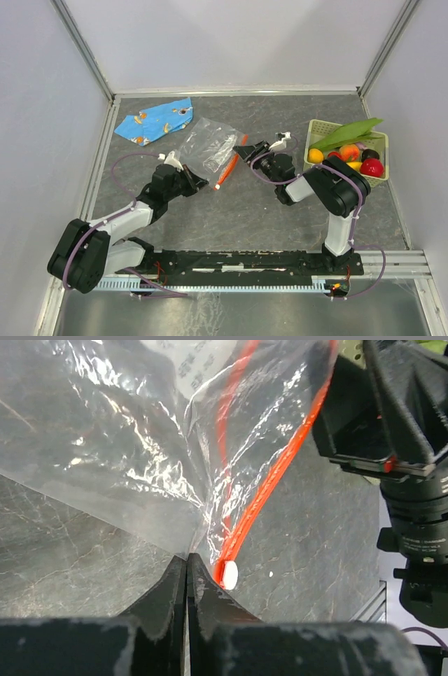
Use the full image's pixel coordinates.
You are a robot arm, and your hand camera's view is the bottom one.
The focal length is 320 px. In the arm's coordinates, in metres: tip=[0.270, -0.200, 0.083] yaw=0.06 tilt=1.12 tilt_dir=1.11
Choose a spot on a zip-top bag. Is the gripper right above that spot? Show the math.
Zip-top bag: pixel (114, 430)
Where the gripper would land: (103, 550)
Gap right in the picture ≈ 0.005 m
Gap up in the picture ≈ 0.077 m
Picture right, in the arm's axes = (cos(yaw), sin(yaw)) = (cos(0.06), sin(0.06)) = (0.998, 0.060)
Picture up, in the arm's axes = (-sin(yaw), cos(yaw)) = (-0.060, 0.998)
Move = gap right · picture right + gap up · picture up = 0.005 · (0.998, 0.060) + 0.077 · (-0.060, 0.998) = (0.000, 0.077) m
New position = tip + move = (0.270, -0.200) + (0.000, 0.077) = (0.270, -0.123) m
Distance to move = √(0.000² + 0.077²) = 0.077 m
Lined up (within 0.02 m)? 0.077 ≥ 0.02, so no
